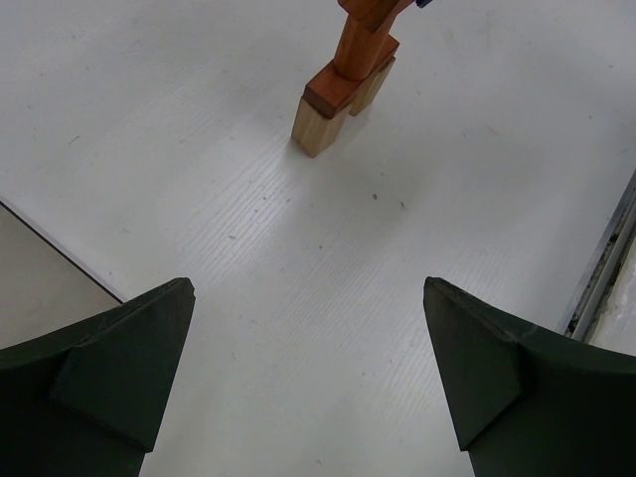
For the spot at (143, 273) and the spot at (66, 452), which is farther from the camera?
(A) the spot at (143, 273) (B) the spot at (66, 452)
A
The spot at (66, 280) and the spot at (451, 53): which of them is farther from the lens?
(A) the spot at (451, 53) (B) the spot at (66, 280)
A
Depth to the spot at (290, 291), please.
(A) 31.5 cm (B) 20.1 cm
A
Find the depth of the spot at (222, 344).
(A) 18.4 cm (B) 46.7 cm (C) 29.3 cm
C
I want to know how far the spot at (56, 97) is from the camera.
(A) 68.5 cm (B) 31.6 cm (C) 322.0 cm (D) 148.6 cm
B
